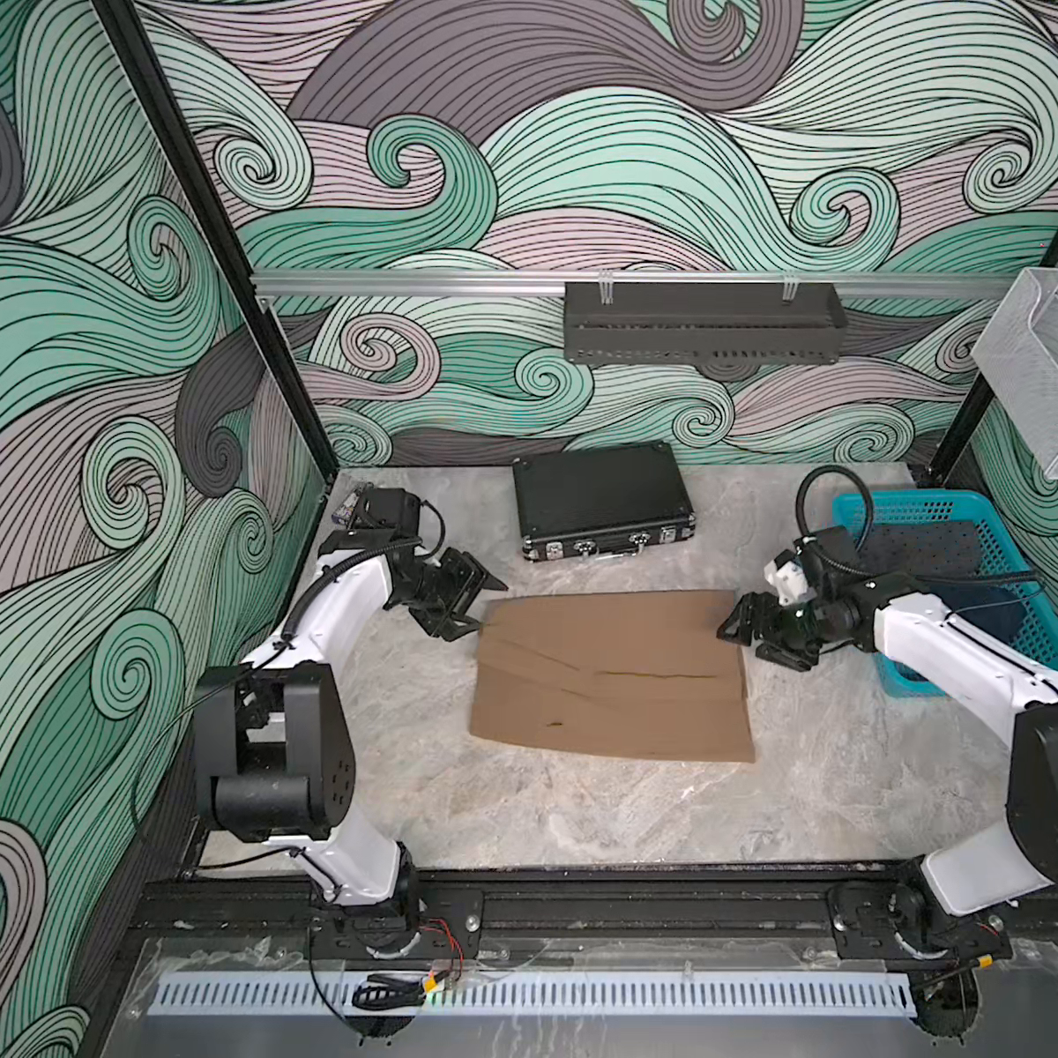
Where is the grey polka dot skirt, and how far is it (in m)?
(935, 550), 1.030 m
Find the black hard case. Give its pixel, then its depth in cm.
(592, 502), 109.0 cm
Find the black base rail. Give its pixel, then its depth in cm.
(175, 911), 76.7 cm
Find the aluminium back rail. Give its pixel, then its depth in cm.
(267, 284), 96.7 cm
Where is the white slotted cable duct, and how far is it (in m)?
(168, 995), 0.713 m
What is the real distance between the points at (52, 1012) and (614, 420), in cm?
105.9
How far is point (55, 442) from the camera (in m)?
0.661
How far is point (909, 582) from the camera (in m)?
0.652
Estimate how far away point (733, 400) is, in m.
1.174
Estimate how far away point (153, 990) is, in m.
0.714
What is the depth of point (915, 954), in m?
0.723
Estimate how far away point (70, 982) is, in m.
0.674
